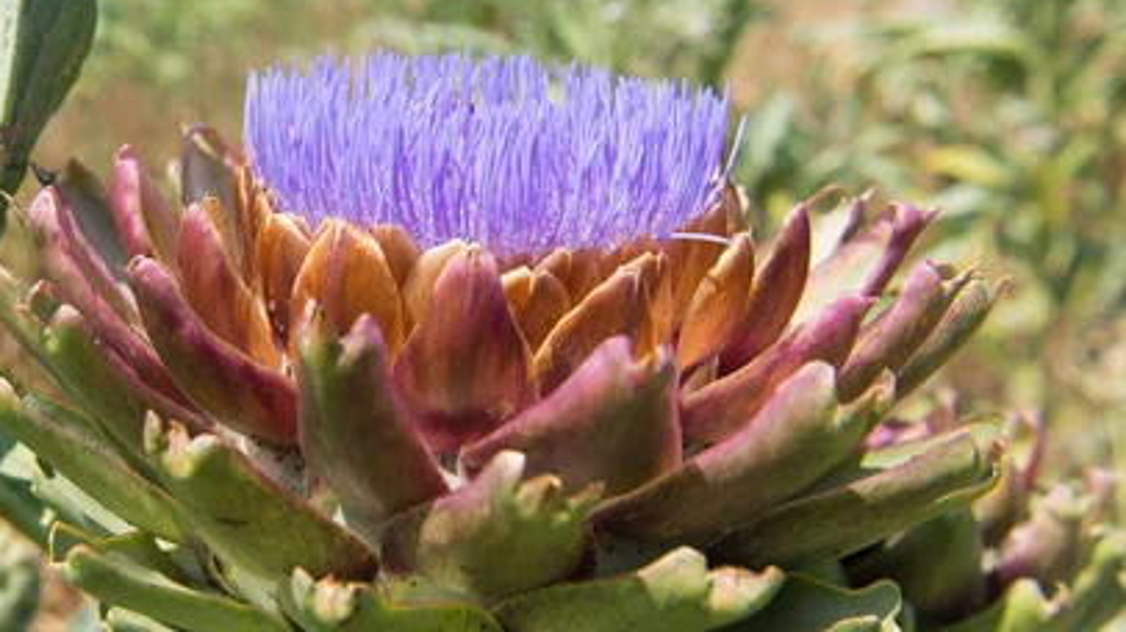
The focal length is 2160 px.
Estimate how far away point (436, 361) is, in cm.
28.6
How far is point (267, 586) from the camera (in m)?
0.29
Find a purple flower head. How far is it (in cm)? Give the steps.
Position in the image: (483, 151)
Edges: (245, 134), (722, 173)
Size in pixels = √((722 - 245)² + (173 - 134)²) = 479 px
Real size ≈ 7.0 cm
Depth = focal length · real size / size in pixels = 2160 · 7.0 / 479 = 31.6 cm
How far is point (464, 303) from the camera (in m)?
0.28
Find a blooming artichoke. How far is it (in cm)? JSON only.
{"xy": [475, 403], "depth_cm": 28.8}
